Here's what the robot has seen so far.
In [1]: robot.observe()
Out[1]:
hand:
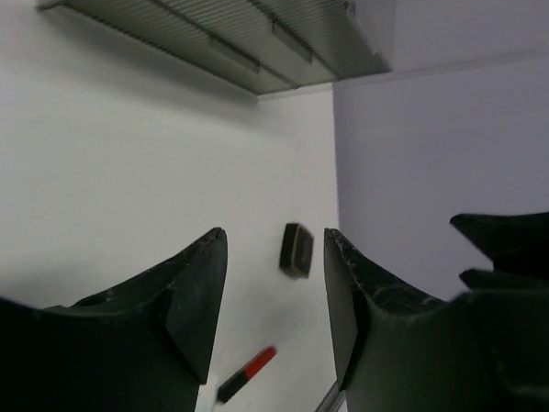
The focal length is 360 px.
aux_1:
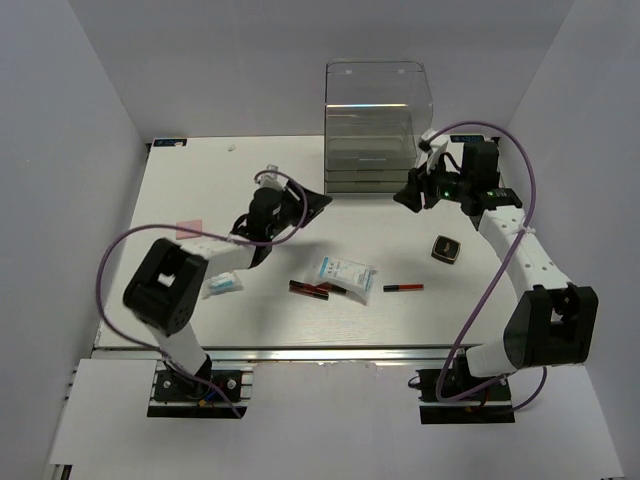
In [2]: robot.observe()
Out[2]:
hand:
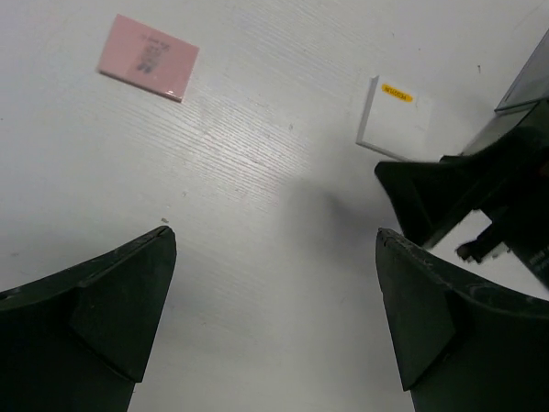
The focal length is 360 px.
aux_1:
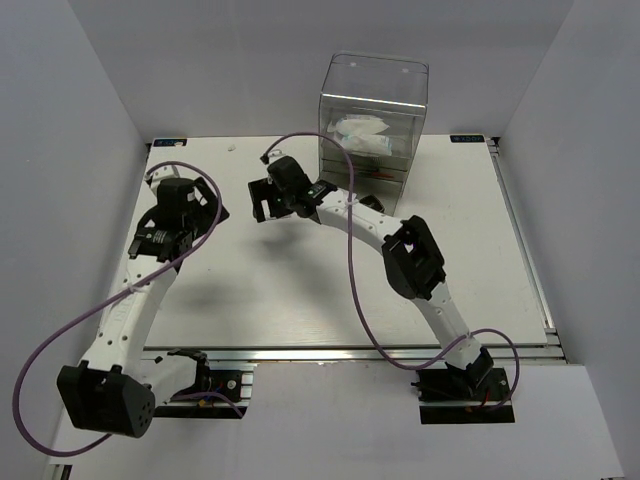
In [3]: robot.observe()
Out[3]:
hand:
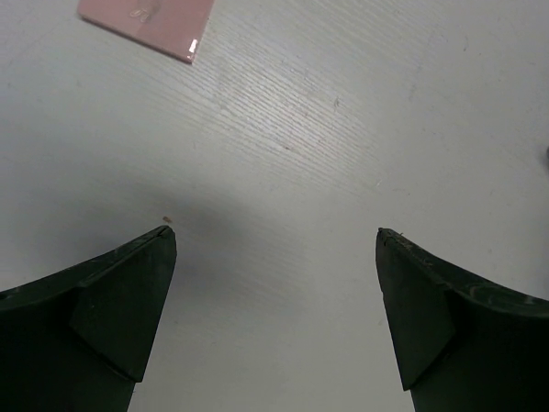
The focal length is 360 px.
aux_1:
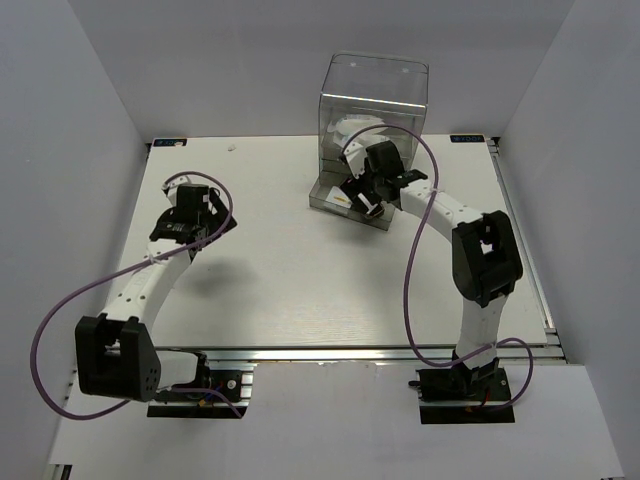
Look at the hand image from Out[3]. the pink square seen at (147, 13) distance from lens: 9.2in
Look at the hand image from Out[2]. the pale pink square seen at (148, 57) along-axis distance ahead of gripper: 8.5in
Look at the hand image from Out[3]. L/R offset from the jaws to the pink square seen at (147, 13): left: 3.4in
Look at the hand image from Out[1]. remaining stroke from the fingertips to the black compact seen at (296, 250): 6.4in
